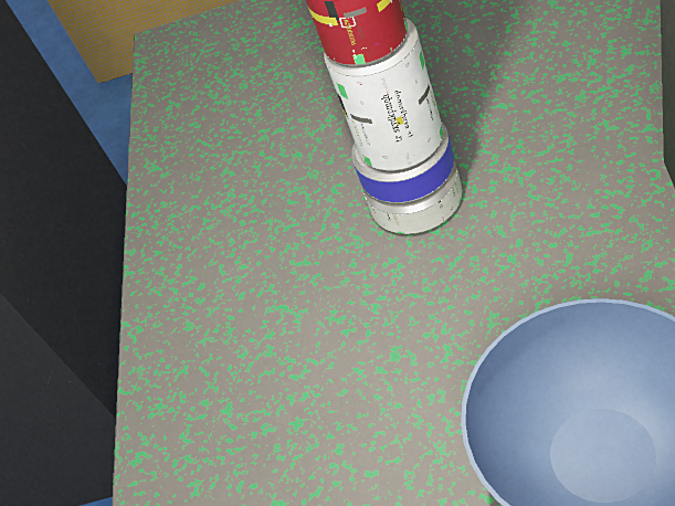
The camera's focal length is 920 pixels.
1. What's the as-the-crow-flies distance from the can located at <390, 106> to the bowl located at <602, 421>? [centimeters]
27.9
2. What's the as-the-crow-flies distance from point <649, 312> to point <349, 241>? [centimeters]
29.1
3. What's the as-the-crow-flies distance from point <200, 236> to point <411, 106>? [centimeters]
27.0
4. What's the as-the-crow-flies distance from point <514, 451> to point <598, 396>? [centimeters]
7.5
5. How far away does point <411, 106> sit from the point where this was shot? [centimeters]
71.0
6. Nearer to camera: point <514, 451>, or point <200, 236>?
point <514, 451>
